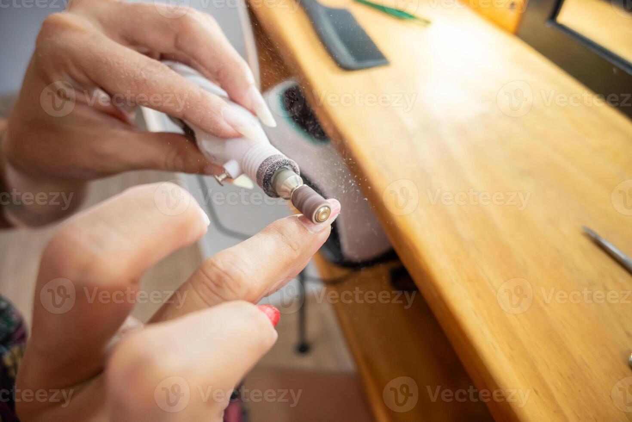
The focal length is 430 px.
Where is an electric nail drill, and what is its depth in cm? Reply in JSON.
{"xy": [255, 158], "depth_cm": 20.2}
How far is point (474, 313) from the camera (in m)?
0.20
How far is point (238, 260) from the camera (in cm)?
16.1
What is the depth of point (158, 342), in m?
0.12
